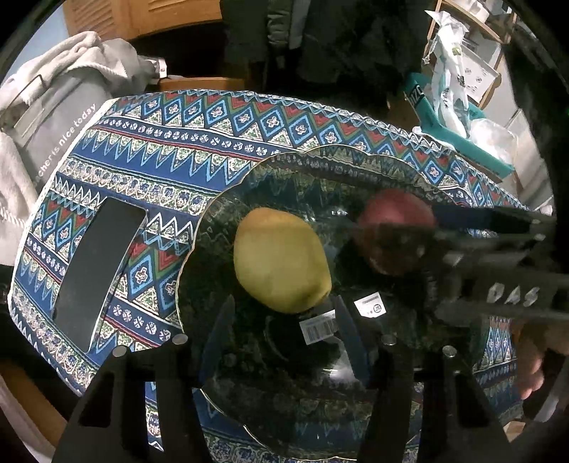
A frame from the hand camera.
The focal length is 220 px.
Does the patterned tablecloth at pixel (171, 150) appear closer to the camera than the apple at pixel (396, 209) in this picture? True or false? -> false
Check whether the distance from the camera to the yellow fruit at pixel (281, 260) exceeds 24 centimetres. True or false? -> false
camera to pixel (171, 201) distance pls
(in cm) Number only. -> 20.3
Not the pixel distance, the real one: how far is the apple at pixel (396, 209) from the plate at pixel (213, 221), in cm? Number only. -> 13.3
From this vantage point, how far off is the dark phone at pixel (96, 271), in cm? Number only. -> 15.6
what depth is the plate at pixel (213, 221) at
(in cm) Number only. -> 15.3
